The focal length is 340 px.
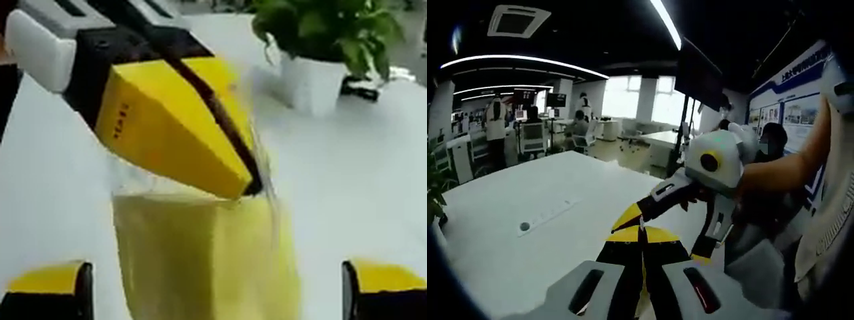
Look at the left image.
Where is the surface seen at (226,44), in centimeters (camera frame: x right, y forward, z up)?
(5.1, 122.4, 44.0)

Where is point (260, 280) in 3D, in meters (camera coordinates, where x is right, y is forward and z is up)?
(0.015, 0.103, -0.039)

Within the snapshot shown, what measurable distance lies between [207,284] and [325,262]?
330 mm

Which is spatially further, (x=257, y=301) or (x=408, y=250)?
(x=408, y=250)

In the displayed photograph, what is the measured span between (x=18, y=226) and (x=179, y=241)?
0.389 m

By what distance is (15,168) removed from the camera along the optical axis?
0.504 m

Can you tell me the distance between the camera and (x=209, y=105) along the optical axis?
9.8 cm

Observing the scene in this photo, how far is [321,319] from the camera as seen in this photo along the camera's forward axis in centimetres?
31.7

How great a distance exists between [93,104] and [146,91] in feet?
0.071

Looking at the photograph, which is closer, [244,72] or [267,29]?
[267,29]

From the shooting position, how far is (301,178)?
52.7 centimetres

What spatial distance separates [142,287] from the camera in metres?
0.135

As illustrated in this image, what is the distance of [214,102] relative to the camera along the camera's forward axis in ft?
0.322

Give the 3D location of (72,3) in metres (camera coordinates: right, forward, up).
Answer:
(-0.051, 0.103, 0.054)

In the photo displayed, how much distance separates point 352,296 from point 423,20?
5136mm

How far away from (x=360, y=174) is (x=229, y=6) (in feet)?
16.833

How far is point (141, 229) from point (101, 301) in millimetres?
248

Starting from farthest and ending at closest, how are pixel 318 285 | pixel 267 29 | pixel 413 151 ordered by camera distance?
1. pixel 267 29
2. pixel 413 151
3. pixel 318 285

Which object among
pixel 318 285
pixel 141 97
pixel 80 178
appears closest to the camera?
pixel 141 97

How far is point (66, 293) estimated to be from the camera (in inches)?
3.35

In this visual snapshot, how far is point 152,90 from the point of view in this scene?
8.9cm

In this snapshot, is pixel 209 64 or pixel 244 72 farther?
pixel 244 72

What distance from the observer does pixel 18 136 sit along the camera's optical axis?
0.589 metres
